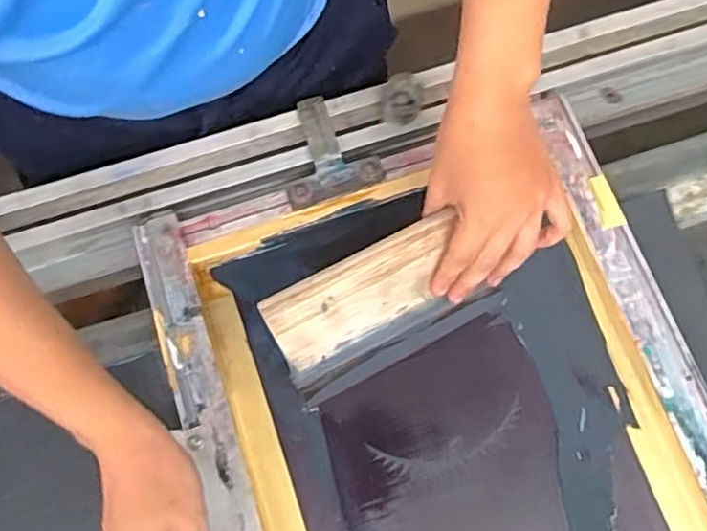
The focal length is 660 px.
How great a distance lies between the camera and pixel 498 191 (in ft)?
1.382

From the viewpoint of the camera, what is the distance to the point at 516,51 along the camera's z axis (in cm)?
41.6

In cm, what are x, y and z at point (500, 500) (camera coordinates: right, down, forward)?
(11.5, 18.3, 51.4)

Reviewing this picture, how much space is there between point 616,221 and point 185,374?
1.236ft

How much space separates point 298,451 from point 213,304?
0.467 feet

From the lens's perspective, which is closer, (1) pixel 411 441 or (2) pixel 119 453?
(2) pixel 119 453

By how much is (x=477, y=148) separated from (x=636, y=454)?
0.286 meters

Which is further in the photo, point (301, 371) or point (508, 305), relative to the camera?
point (508, 305)

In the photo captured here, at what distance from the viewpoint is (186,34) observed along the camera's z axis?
1.202ft

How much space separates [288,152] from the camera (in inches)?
23.06

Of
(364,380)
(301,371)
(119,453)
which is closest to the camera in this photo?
(119,453)

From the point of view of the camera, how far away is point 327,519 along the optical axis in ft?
1.688

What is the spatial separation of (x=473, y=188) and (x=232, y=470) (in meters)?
0.277

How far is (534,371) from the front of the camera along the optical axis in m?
0.545

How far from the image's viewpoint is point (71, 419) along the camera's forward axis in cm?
41.0

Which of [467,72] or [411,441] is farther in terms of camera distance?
[411,441]

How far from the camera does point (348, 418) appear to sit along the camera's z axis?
1.763 ft

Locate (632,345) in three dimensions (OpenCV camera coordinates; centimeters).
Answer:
(22.6, 6.5, 53.5)

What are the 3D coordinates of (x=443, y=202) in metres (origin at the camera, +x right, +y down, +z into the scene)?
(0.063, -0.044, 0.460)

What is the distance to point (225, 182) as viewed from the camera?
0.585 m

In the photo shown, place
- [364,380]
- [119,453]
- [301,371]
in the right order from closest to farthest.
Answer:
[119,453], [301,371], [364,380]

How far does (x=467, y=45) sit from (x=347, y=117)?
0.195 metres

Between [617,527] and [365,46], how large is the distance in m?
0.448
